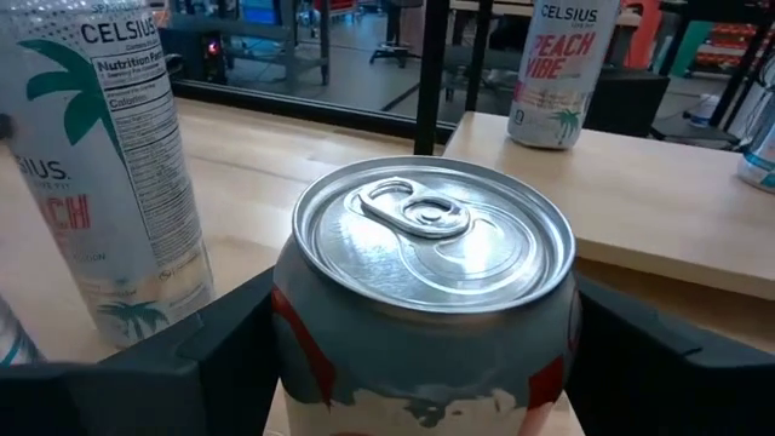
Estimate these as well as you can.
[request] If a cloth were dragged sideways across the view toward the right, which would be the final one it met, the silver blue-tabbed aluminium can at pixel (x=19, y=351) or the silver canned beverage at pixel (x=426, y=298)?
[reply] the silver canned beverage
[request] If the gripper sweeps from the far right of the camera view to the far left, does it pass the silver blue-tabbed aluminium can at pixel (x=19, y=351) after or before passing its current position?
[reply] after
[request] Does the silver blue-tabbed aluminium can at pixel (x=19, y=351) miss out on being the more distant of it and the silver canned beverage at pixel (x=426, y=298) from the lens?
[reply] no
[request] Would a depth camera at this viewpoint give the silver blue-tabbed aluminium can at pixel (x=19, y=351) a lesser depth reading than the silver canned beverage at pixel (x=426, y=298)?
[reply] no
